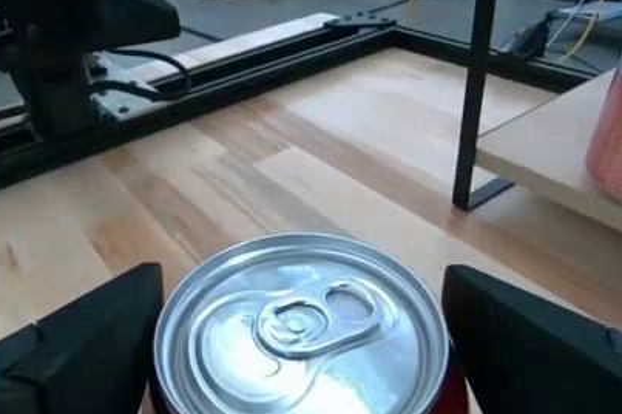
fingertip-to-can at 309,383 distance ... 30 mm.
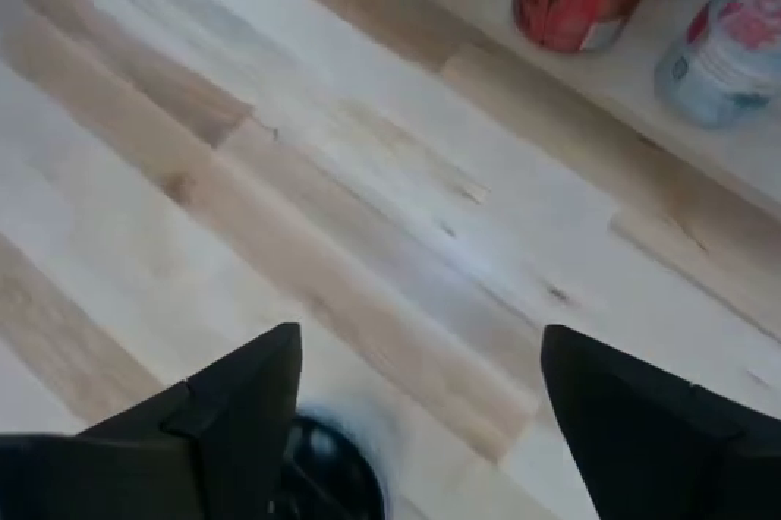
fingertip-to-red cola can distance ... 214 mm.
